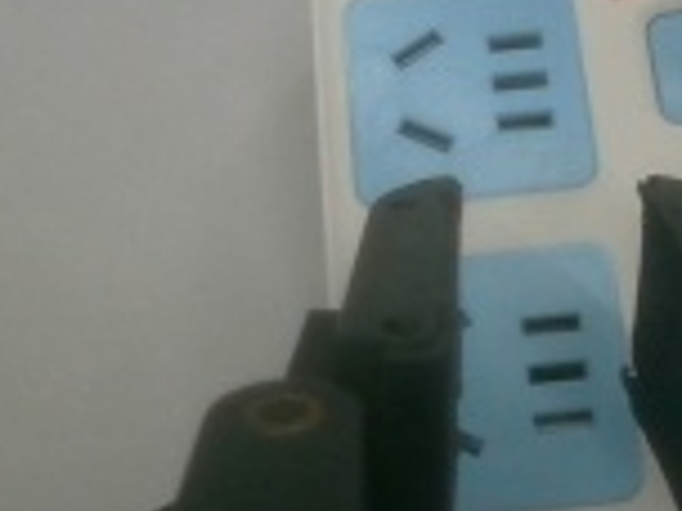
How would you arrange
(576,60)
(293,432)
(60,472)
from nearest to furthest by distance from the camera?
(293,432)
(576,60)
(60,472)

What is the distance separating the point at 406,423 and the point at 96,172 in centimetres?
11.6

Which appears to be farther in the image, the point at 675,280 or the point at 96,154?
the point at 96,154

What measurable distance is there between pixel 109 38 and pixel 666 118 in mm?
104

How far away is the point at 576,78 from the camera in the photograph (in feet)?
0.452

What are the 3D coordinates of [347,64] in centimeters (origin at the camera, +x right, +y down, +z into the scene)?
(0.1, -2.8, 14.4)

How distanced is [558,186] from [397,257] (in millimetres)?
54

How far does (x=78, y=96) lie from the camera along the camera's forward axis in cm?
18.3

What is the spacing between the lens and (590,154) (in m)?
0.135

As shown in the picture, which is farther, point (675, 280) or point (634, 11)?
point (634, 11)

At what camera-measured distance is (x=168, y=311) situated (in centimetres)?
17.0

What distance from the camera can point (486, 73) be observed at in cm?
14.0

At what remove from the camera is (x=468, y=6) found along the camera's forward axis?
0.470 feet

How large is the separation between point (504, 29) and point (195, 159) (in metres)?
0.063

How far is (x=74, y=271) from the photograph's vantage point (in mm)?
174

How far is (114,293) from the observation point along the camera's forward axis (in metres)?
0.172

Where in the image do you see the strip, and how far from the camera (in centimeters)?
(549, 60), 13.9 centimeters

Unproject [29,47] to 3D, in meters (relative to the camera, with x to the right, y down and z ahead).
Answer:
(-0.057, -0.039, 0.186)
